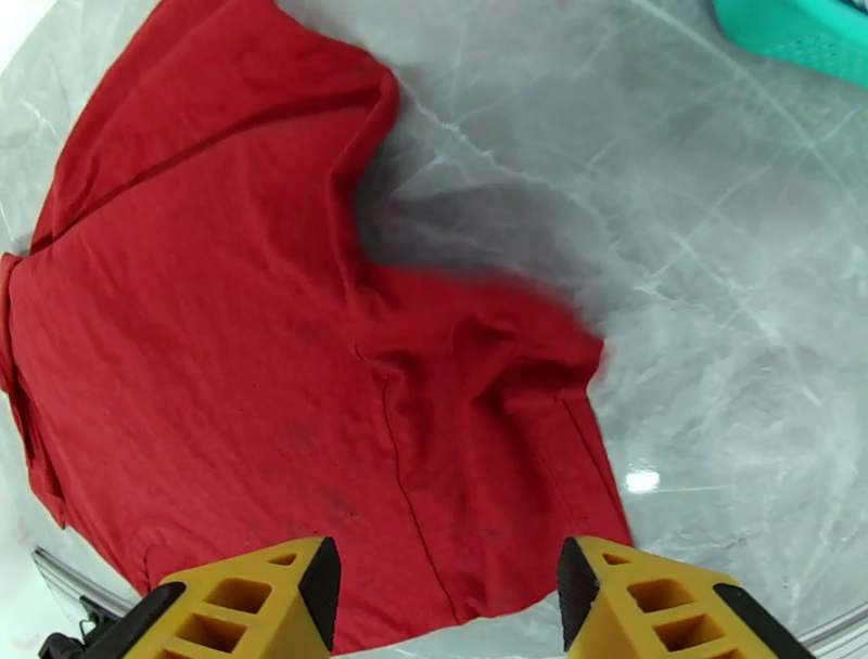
Q: If the teal basket near (757,28) were pushed to the T-shirt near (227,385), would it move closer to the viewer or farther from the viewer?
A: Farther
Q: Which side of the teal basket near (757,28) is the T-shirt near (227,385) on in the image, left or right?
A: Left
Q: quick one: in the image, would the T-shirt near (227,385) go down or up to get to the teal basket near (757,28)?
A: Up
